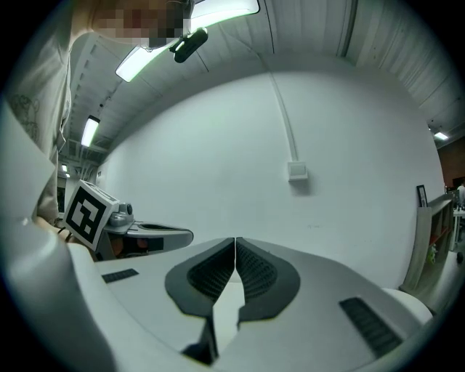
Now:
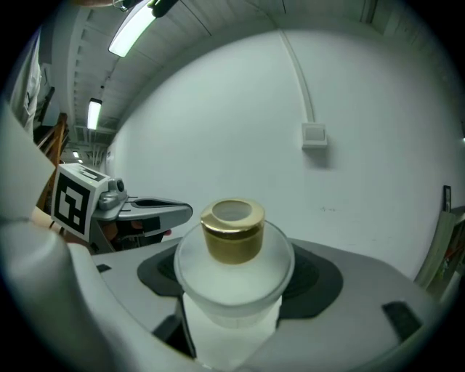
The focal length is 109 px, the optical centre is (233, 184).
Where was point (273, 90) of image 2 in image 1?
[264, 132]
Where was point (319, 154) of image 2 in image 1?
[302, 184]
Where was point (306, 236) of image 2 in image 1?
[297, 250]
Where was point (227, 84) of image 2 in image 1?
[225, 124]
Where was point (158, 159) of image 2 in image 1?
[157, 186]
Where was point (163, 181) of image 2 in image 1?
[163, 208]
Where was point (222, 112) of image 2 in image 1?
[222, 150]
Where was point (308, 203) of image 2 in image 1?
[296, 223]
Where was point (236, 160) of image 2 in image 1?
[235, 192]
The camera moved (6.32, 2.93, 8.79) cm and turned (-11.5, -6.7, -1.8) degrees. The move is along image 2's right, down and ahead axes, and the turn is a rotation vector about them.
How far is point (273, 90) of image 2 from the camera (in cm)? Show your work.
Same point in image 1: (264, 132)
Lens distortion: too large to triangulate
Estimated depth ≈ 36.7 cm
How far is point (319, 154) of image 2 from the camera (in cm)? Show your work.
Same point in image 1: (302, 184)
Lens distortion: too large to triangulate
Estimated depth ≈ 32.5 cm
